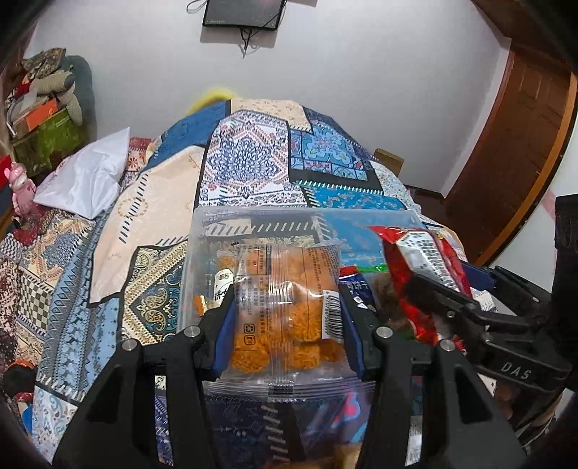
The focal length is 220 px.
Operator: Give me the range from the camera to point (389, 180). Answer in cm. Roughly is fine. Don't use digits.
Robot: Fifty-two centimetres.
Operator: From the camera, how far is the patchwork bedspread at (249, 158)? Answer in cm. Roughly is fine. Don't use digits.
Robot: Forty-two centimetres.
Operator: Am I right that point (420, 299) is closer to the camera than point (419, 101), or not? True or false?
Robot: True.
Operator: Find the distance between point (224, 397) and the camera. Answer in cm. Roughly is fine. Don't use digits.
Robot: Fourteen centimetres.
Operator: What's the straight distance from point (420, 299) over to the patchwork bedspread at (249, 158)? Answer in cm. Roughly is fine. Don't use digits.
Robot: Thirty-nine centimetres.
